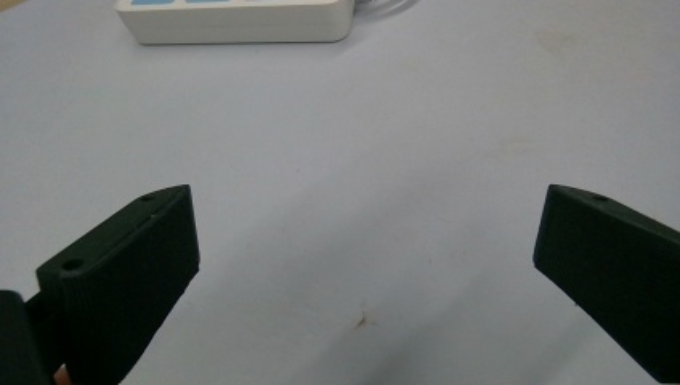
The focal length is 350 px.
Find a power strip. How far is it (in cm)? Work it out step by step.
Pixel: (231, 20)
Edges: (122, 22), (352, 22)
Size in the image = 352 − 122 = 230 px
Physical size ≈ 16.4 cm
Depth = focal length × physical size / size in the image = 350 × 16.4 / 230 = 25.0 cm
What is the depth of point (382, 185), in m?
0.17
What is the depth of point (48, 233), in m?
0.18
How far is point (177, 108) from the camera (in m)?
0.22
